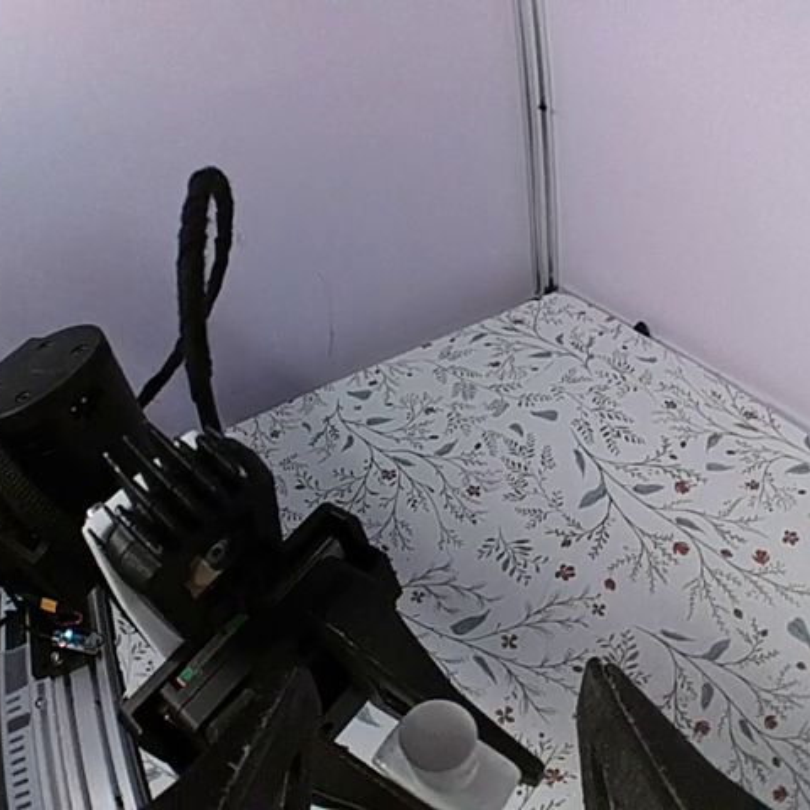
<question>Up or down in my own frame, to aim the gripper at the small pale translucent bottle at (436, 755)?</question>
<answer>down</answer>
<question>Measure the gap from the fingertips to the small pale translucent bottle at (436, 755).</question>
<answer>approx. 3.8 centimetres</answer>
